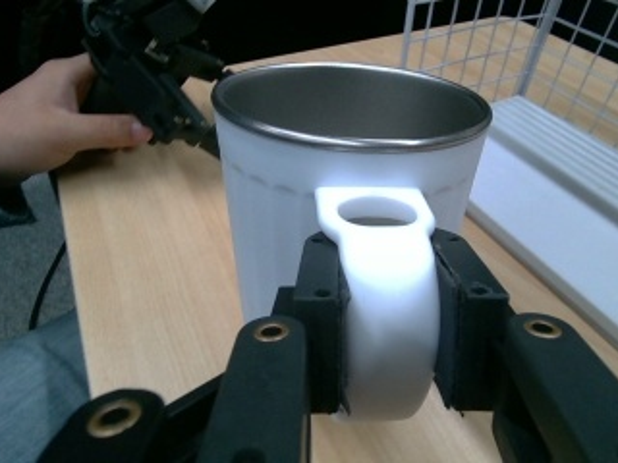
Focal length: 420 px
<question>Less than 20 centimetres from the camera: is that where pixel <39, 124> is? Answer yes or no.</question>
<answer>no</answer>
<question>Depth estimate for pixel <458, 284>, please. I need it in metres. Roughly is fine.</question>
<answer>0.07 metres</answer>
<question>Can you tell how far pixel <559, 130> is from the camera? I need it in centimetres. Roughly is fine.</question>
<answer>34 centimetres</answer>
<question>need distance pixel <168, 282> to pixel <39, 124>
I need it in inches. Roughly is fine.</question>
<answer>5 inches</answer>
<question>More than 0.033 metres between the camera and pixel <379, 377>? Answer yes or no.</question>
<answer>yes</answer>
